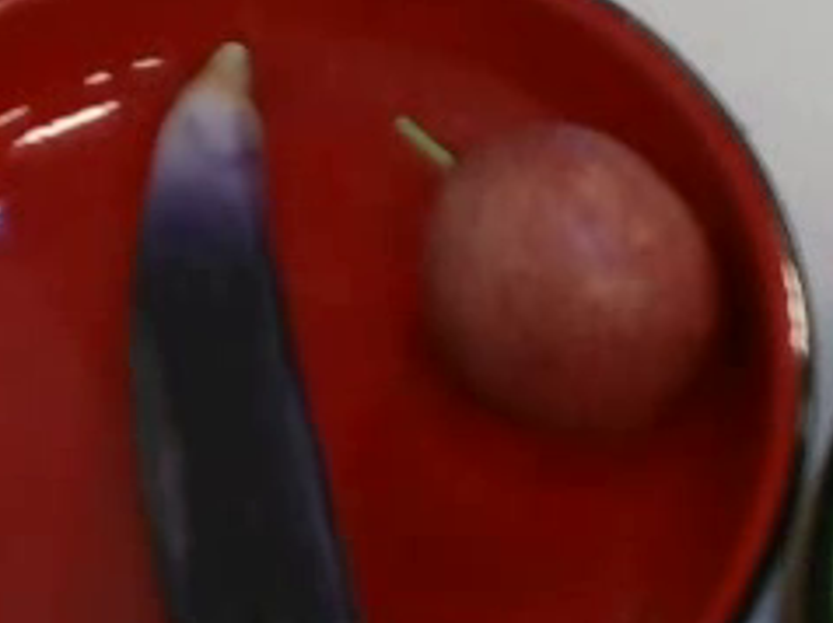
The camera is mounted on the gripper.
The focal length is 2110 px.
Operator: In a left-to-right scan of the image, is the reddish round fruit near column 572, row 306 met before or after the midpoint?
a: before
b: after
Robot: b
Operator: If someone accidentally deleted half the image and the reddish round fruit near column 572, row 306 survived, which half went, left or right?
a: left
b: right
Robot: a
